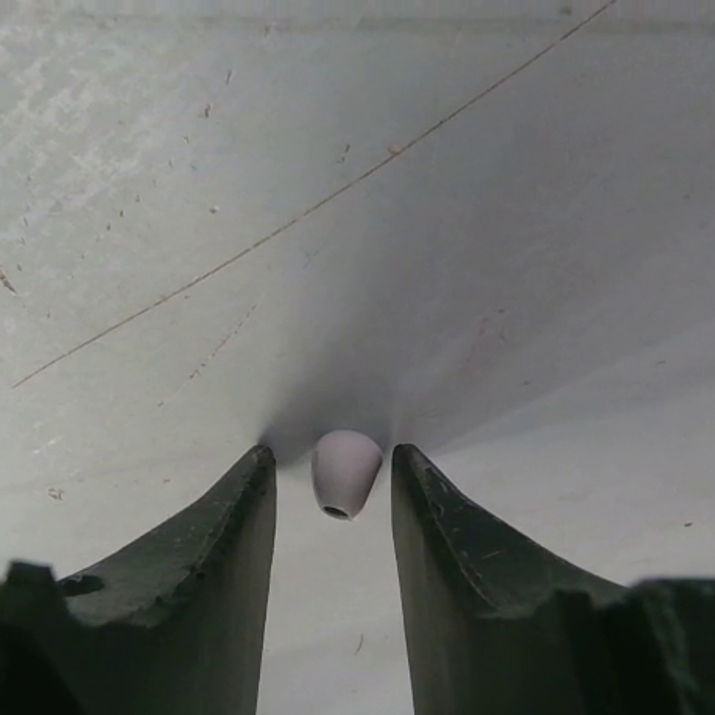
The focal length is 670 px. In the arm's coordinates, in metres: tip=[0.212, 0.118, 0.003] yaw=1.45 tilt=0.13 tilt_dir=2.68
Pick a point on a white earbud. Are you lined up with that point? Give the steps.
White earbud: pixel (348, 452)
Going straight down, the gripper lands at: (329, 455)
Error right in the image ≈ 0.003 m
Error up in the image ≈ 0.005 m
Image right, in the arm's axes = (cos(yaw), sin(yaw)) = (cos(1.45), sin(1.45)) = (0.121, 0.993)
Image up, in the arm's axes = (-sin(yaw), cos(yaw)) = (-0.993, 0.121)
Move = error right × image right + error up × image up = 0.003 × (0.121, 0.993) + 0.005 × (-0.993, 0.121) = (-0.005, 0.004) m
Target = tip + move = (0.212, 0.118) + (-0.005, 0.004) = (0.207, 0.122) m
Length of the move = √((-0.005)² + 0.004²) = 0.006 m
Lined up (within 0.02 m)? 0.006 < 0.02, so yes
